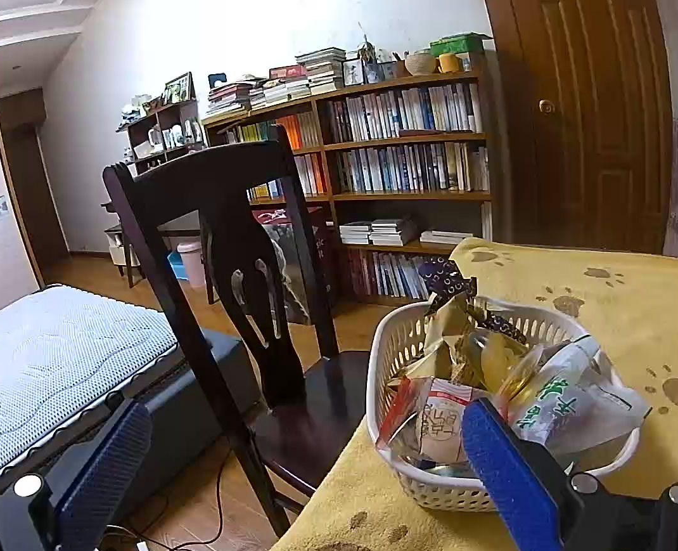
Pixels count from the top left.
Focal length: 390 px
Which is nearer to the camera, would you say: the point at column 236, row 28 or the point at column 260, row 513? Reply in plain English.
Between the point at column 260, row 513 and the point at column 236, row 28, the nearer to the camera turns out to be the point at column 260, row 513.
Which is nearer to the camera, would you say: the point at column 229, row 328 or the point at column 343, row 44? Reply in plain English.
Between the point at column 343, row 44 and the point at column 229, row 328, the nearer to the camera turns out to be the point at column 343, row 44.
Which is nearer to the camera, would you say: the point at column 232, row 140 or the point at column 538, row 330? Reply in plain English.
Between the point at column 538, row 330 and the point at column 232, row 140, the nearer to the camera turns out to be the point at column 538, row 330.
